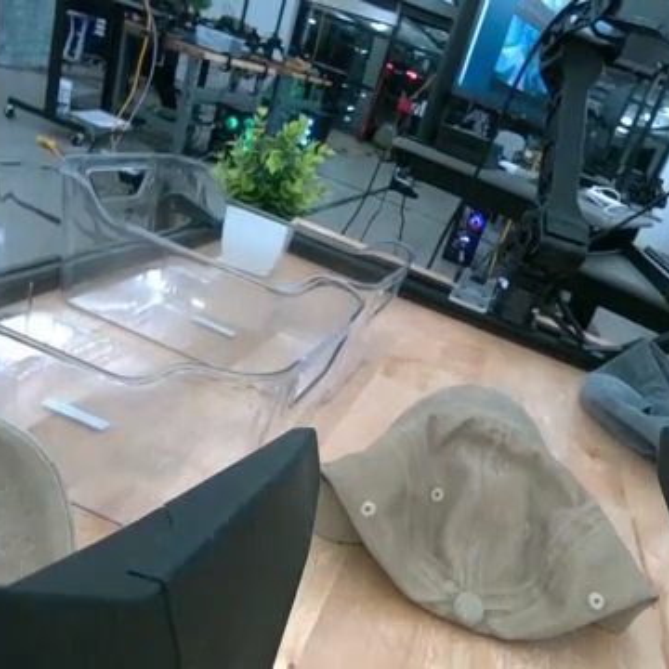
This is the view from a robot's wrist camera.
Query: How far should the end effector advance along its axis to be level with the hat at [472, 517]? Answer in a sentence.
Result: For the fingertips to be even with the hat at [472, 517], the arm must advance 17.2 centimeters.
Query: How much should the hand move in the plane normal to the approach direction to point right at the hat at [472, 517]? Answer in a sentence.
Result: To center the hat at [472, 517] on the tool axis, the gripper moves 1.4 centimeters right and 14.2 centimeters down.
